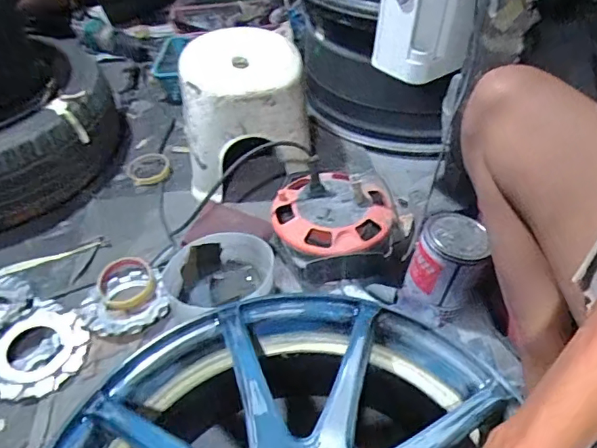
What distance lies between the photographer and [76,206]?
903 mm

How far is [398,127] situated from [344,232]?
37.0 cm

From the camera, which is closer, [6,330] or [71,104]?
[6,330]

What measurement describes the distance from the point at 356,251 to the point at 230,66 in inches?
15.96

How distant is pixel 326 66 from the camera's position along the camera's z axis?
1.038 metres

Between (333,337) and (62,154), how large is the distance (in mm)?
626

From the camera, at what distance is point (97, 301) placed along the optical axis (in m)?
0.768

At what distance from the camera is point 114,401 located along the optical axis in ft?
1.514

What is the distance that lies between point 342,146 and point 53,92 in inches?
22.19

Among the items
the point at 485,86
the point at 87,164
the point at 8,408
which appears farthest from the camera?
the point at 87,164

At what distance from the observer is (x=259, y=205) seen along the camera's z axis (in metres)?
0.930

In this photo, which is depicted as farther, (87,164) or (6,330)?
(87,164)

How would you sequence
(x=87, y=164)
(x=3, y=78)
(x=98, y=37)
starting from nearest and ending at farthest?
(x=3, y=78), (x=87, y=164), (x=98, y=37)

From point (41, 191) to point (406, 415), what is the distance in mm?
695

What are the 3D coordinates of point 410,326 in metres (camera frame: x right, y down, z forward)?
(0.115, 0.105, 0.492)

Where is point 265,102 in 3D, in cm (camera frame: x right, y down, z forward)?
(-5.4, -20.1, 81.2)

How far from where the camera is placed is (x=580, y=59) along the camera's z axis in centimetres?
127.8

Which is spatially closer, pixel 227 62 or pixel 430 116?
pixel 227 62

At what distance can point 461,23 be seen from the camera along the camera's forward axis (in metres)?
0.648

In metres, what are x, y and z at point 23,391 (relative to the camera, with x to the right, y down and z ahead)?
(-0.362, 0.221, 0.663)

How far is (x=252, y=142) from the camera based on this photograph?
861 mm

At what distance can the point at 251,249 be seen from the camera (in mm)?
765

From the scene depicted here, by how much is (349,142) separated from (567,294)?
672mm
